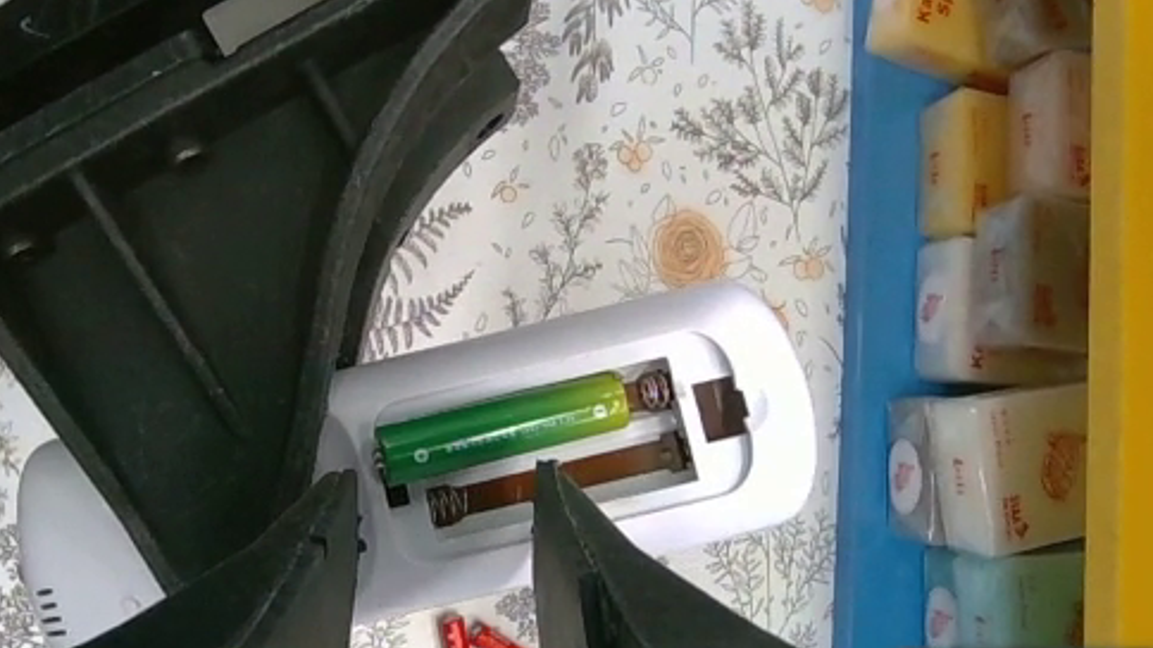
Q: How long do you think the green battery is? Use millimetres. Tell me briefly.
A: Maybe 43 millimeters.
Q: depth from camera for the green battery
Use millimetres. Answer in a sentence.
A: The depth is 156 millimeters.
